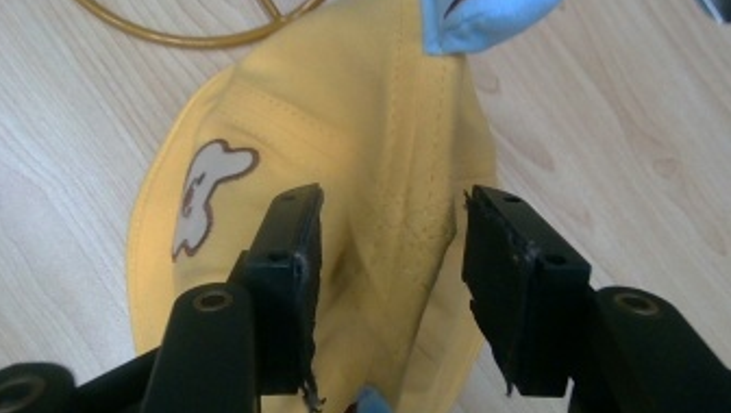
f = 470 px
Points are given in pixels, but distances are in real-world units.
Input: Distance, the spot at [107, 203] to the spot at [568, 29]?
Output: 258 millimeters
Input: Distance, the spot at [625, 46] to the spot at [257, 261]?
Output: 278 millimeters
Input: Distance, the spot at [290, 314] to the spot at [57, 335]?
Output: 181 millimeters
Input: Please tell me the depth of the spot at [625, 46] as seen from the camera.
Output: 273 millimeters
Input: Depth estimate for the spot at [568, 29], please.
Output: 267 millimeters
Input: How far away does the spot at [290, 314] sit from the point where this was shot?
Output: 75 millimeters
